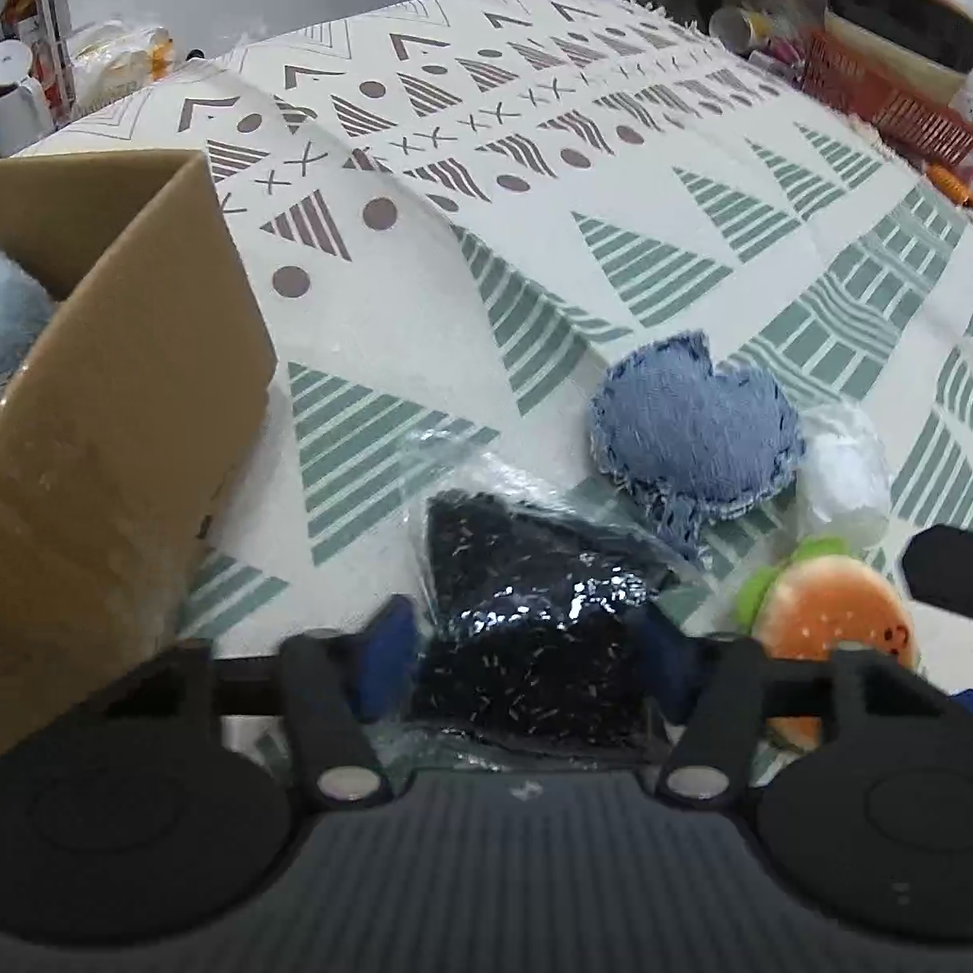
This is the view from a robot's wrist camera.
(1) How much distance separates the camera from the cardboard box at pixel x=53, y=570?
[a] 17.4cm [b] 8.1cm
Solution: b
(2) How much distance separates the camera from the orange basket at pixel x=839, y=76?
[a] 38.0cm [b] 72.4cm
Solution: a
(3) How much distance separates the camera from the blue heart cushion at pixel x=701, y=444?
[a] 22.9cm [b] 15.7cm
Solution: b
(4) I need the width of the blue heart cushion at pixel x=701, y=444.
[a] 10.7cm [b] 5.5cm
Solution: b
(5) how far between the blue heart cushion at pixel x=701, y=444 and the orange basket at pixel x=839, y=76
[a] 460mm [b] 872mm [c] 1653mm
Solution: a
